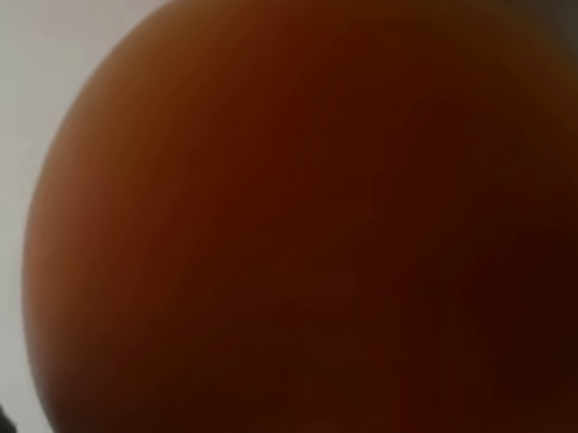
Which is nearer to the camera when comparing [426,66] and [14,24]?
[426,66]

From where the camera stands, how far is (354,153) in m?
0.107

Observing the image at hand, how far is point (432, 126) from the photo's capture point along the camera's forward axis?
0.108 m

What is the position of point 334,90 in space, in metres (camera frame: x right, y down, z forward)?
(0.004, -0.011, 0.109)

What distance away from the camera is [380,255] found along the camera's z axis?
0.106 metres

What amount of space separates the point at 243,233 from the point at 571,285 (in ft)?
0.100

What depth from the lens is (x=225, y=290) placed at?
0.355ft

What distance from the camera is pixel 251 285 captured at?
4.24 inches

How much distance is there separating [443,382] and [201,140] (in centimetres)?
3.1

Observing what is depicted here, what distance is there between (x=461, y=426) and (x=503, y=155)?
0.081 feet

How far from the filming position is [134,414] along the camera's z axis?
0.113 meters

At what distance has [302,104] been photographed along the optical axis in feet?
0.357

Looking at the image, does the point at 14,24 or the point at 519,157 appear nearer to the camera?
the point at 519,157

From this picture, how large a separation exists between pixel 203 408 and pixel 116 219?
19mm

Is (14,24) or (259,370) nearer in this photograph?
(259,370)

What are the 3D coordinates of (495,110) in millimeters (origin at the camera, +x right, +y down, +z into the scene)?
(19, -10, 110)

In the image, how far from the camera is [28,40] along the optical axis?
0.157m
